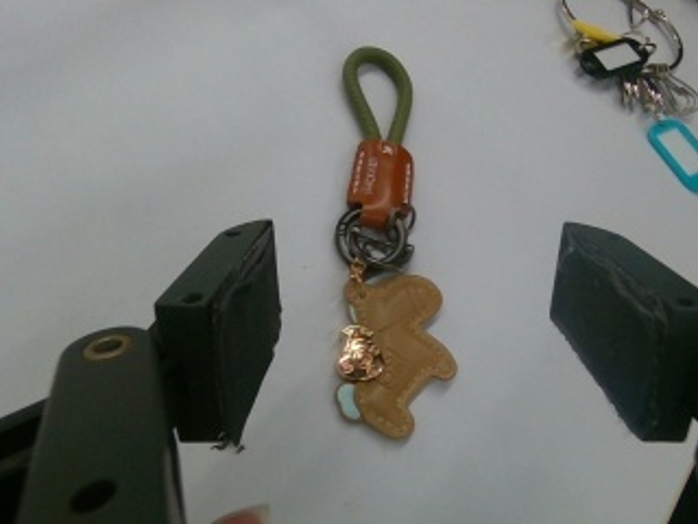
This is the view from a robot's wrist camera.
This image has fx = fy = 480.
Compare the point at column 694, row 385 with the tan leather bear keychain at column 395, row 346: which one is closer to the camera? the point at column 694, row 385
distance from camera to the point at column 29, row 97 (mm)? approx. 194 mm
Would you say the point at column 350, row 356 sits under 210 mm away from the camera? yes
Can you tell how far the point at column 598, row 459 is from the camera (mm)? approx. 159 mm
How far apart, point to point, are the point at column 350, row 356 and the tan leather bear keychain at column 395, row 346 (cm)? approx. 1.6 cm
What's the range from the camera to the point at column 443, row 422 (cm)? approx. 15.8 cm
